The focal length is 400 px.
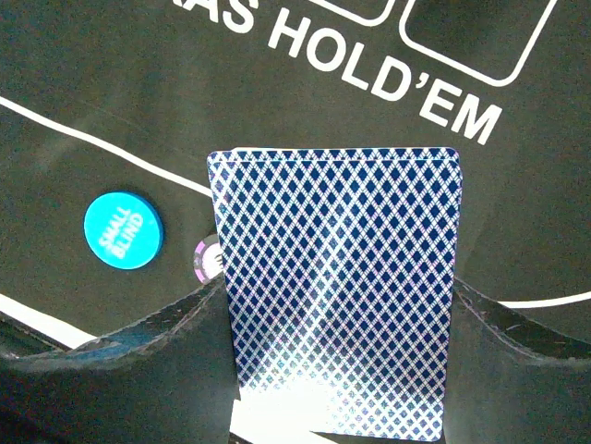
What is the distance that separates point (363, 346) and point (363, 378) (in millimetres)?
11

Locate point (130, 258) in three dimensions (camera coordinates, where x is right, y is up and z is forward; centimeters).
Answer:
(-10.5, -2.4, 26.8)

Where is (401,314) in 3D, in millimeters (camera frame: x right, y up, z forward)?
(29, -25, 107)

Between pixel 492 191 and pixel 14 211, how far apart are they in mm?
306

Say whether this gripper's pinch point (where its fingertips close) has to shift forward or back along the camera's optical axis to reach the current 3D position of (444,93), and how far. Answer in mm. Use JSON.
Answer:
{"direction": "forward", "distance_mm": 68}

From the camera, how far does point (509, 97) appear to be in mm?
211

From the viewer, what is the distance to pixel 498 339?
73mm

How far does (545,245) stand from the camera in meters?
0.224

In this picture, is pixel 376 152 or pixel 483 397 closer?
pixel 483 397

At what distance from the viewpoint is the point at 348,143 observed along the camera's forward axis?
23.2 centimetres

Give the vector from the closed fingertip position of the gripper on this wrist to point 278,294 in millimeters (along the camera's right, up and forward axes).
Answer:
(-20, -2, -37)

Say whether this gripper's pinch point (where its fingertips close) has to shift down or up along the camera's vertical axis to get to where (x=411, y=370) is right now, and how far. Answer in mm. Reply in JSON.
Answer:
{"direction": "down", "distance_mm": 24}

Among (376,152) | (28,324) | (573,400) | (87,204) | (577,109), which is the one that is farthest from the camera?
(28,324)

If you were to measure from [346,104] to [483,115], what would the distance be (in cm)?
7.8

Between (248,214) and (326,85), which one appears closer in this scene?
(248,214)

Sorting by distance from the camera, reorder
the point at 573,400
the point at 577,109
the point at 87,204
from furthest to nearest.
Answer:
1. the point at 87,204
2. the point at 577,109
3. the point at 573,400

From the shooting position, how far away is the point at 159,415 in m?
0.076

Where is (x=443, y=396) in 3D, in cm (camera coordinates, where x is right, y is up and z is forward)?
(4.2, -5.0, 10.9)

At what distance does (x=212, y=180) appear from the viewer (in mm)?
108

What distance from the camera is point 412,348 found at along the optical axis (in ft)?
0.356

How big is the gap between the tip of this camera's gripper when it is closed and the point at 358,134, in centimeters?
10.9

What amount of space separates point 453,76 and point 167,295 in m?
0.226

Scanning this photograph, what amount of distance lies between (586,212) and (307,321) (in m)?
0.200

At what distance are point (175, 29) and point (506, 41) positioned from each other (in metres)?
0.186

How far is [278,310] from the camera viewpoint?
11.3 cm

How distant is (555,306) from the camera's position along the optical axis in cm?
23.1
